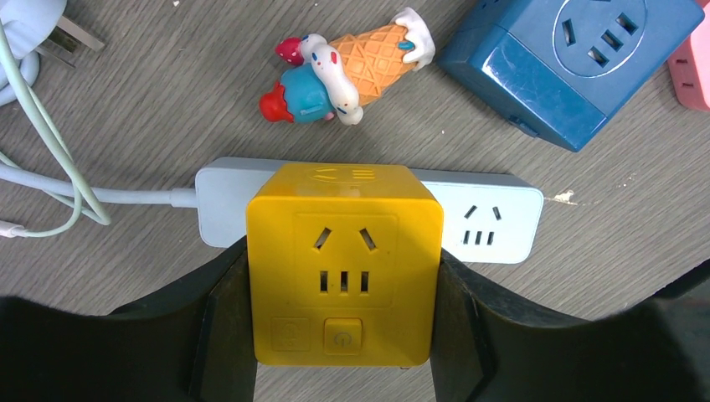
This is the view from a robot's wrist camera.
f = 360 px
The point at [424, 103] sits 18.9 centimetres from the camera.
Taking depth into account, the point at [630, 266] and the point at [604, 133] are 9.2 centimetres apart.
Seen from the camera, the point at [353, 44] lies further off than the point at [423, 222] by about 4.5 centimetres.
The scene depth at the point at [630, 266] is 22.6 centimetres.
